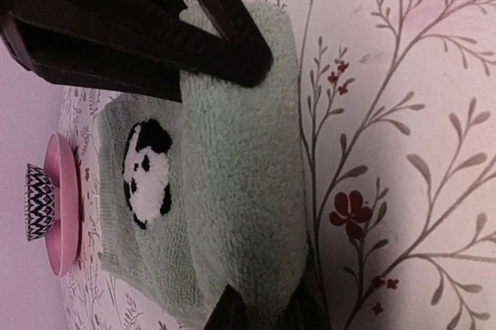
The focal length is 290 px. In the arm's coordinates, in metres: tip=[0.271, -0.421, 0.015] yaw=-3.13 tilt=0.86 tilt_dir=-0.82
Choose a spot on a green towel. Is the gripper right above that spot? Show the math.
Green towel: pixel (218, 222)
Where the gripper would land: (283, 282)
Offset right in the picture ≈ -0.005 m
Offset up in the picture ≈ 0.026 m
Picture right, in the arm's axes = (cos(yaw), sin(yaw)) = (cos(-3.13), sin(-3.13)) = (-1.000, -0.012)
Picture up, in the arm's axes = (-sin(yaw), cos(yaw)) = (0.012, -1.000)
Move = offset right × picture right + offset up × picture up = -0.005 × (-1.000, -0.012) + 0.026 × (0.012, -1.000) = (0.005, -0.026) m
Goal = tip + move = (0.271, -0.421) + (0.005, -0.026) = (0.276, -0.447) m
Distance to move = √(0.005² + (-0.026)²) = 0.026 m
Lined up (within 0.02 m)? 0.026 ≥ 0.02, so no
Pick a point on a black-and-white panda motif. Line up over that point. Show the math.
Black-and-white panda motif: pixel (145, 162)
Where the gripper would land: (283, 282)
Offset right in the picture ≈ -0.071 m
Offset up in the picture ≈ 0.050 m
Picture right, in the arm's axes = (cos(yaw), sin(yaw)) = (cos(-3.13), sin(-3.13)) = (-1.000, -0.012)
Picture up, in the arm's axes = (-sin(yaw), cos(yaw)) = (0.012, -1.000)
Move = offset right × picture right + offset up × picture up = -0.071 × (-1.000, -0.012) + 0.050 × (0.012, -1.000) = (0.072, -0.049) m
Goal = tip + move = (0.271, -0.421) + (0.072, -0.049) = (0.343, -0.470) m
Distance to move = √(0.072² + (-0.049)²) = 0.087 m
Already lined up (within 0.02 m)? 0.087 ≥ 0.02, so no
